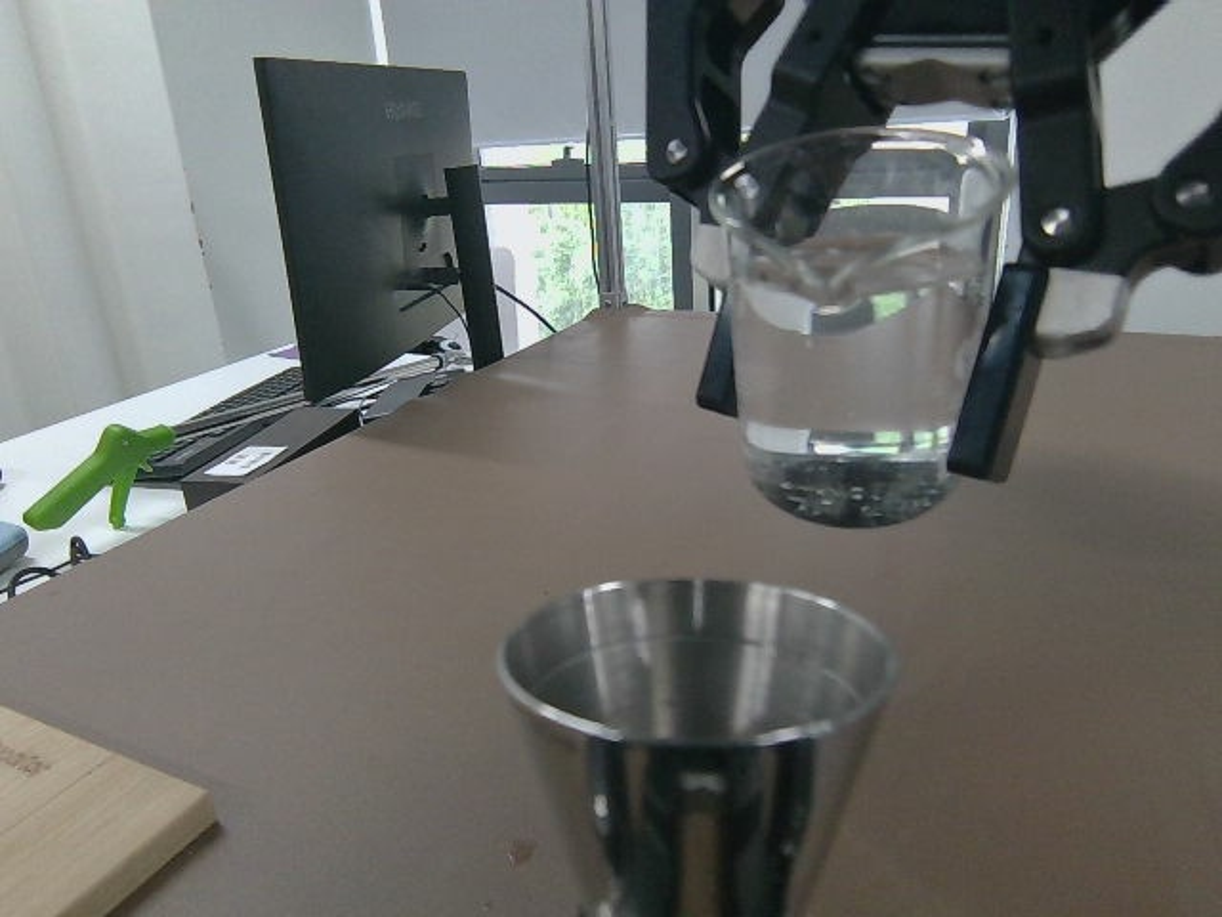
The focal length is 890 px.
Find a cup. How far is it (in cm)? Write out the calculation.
Position in the image: (863, 228)
Endpoints: (806, 518), (871, 128)
Apparent size = √((871 - 806)² + (518 - 128)²) = 395 px
Actual size ≈ 7.3 cm
Distance from the camera = focal length × actual size / apparent size = 890 × 7.3 / 395 = 16.4 cm
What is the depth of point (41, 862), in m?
0.358
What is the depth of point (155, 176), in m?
2.158
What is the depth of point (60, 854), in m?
0.362
